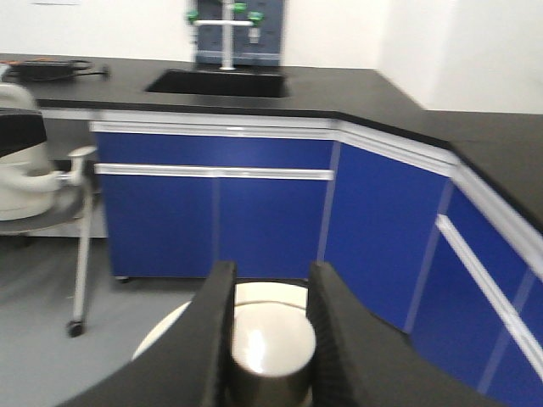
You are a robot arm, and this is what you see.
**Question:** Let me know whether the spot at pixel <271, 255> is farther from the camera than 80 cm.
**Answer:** Yes

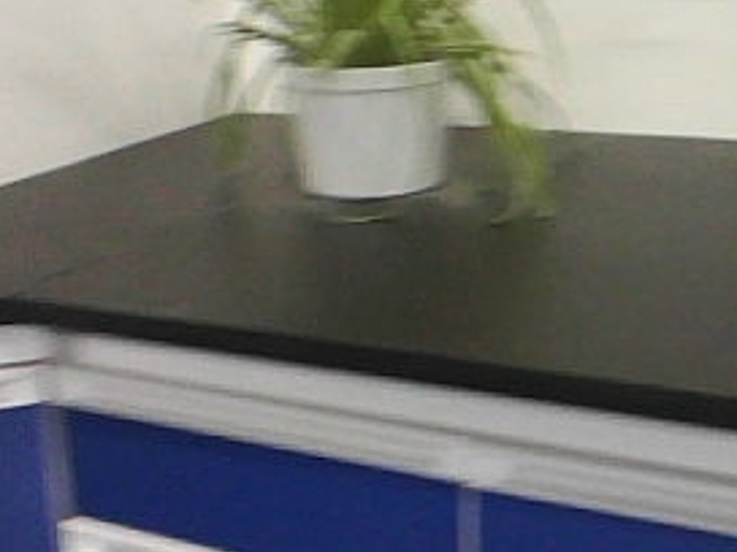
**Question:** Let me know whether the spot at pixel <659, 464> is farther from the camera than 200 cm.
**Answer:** No

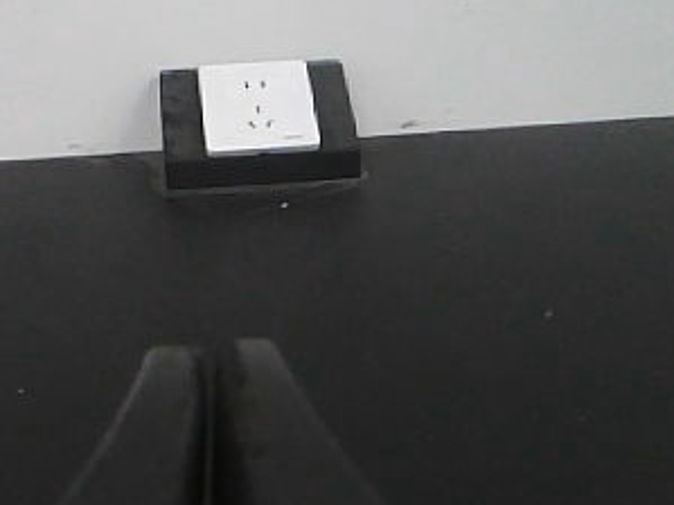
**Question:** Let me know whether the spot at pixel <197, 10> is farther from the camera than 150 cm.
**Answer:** No

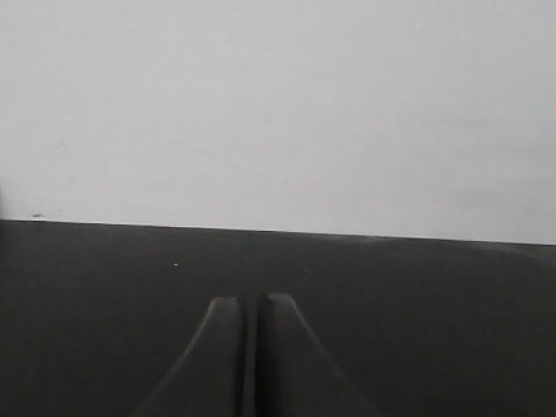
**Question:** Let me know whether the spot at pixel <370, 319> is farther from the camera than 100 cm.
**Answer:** No

